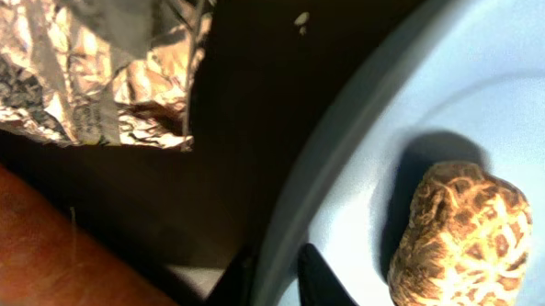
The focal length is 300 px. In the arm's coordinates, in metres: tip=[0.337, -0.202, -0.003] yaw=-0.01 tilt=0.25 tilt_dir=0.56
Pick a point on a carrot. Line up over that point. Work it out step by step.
Carrot: pixel (53, 277)
Going straight down, the gripper lands at: (275, 259)
Gap right in the picture ≈ -0.054 m
Gap up in the picture ≈ 0.013 m (measured in the arm's xy plane; from this camera angle, the point appears below the landing spot)
Picture right, in the arm's axes = (cos(yaw), sin(yaw)) = (cos(-0.01), sin(-0.01)) = (1.000, -0.010)
Picture up, in the arm's axes = (-sin(yaw), cos(yaw)) = (0.010, 1.000)
Move = gap right · picture right + gap up · picture up = -0.054 · (1.000, -0.010) + 0.013 · (0.010, 1.000) = (-0.054, 0.014) m
Goal = tip + move = (0.337, -0.202) + (-0.054, 0.014) = (0.283, -0.188) m
Distance to move = √((-0.054)² + 0.014²) = 0.056 m
Already lined up (within 0.02 m)? 0.056 ≥ 0.02, so no
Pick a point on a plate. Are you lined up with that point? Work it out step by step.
Plate: pixel (456, 95)
Going straight down, the gripper lands at: (275, 259)
Gap right in the picture ≈ 0.052 m
Gap up in the picture ≈ 0.052 m
Picture right, in the arm's axes = (cos(yaw), sin(yaw)) = (cos(-0.01), sin(-0.01)) = (1.000, -0.010)
Picture up, in the arm's axes = (-sin(yaw), cos(yaw)) = (0.010, 1.000)
Move = gap right · picture right + gap up · picture up = 0.052 · (1.000, -0.010) + 0.052 · (0.010, 1.000) = (0.053, 0.051) m
Goal = tip + move = (0.337, -0.202) + (0.053, 0.051) = (0.390, -0.151) m
Distance to move = √(0.053² + 0.051²) = 0.074 m
Lined up (within 0.02 m)? 0.074 ≥ 0.02, so no
